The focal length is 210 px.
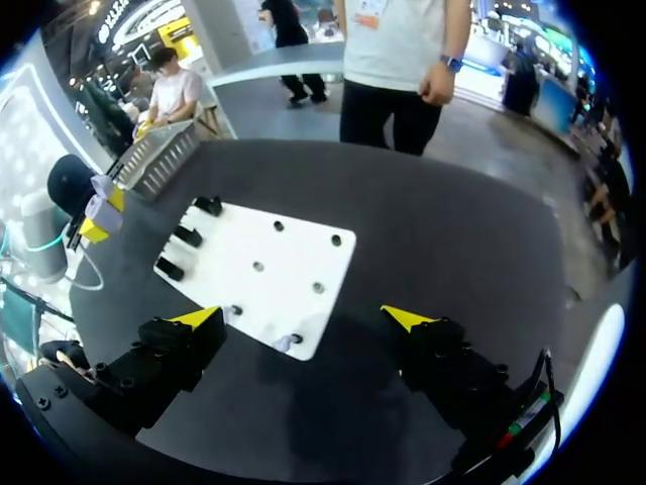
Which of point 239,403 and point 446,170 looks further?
point 446,170

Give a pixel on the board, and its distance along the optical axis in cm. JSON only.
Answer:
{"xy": [292, 259], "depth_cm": 25.5}

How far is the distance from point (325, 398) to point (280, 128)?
2030 millimetres

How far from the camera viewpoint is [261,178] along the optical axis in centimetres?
35.2

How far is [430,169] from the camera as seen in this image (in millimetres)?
290

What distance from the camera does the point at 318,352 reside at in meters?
0.200

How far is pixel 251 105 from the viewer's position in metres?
1.582

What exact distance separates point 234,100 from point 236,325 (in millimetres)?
1765

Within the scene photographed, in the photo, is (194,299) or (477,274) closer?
(477,274)

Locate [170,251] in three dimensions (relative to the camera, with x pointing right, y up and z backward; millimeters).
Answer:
(-242, -26, -311)

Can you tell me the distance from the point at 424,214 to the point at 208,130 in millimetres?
2209

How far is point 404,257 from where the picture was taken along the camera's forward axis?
233 mm

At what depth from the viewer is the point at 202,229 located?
0.315 metres

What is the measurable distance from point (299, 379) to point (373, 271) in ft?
0.477

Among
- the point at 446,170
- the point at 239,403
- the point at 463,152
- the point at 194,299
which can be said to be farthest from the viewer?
the point at 463,152

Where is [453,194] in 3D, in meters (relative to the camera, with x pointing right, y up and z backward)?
(0.208, 0.061, -0.257)

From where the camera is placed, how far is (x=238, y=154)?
412mm

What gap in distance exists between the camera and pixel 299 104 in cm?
203.4
